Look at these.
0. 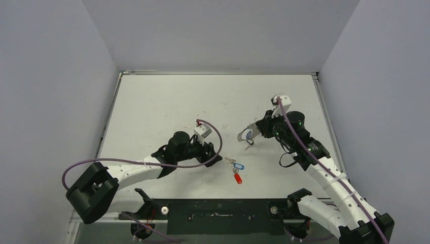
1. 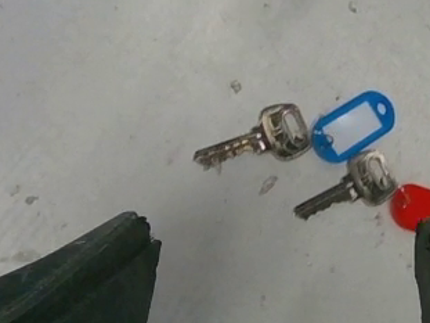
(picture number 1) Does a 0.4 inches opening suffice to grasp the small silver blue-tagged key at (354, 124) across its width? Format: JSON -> {"value": false}
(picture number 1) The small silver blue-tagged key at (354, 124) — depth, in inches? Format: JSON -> {"value_in": 10.9}
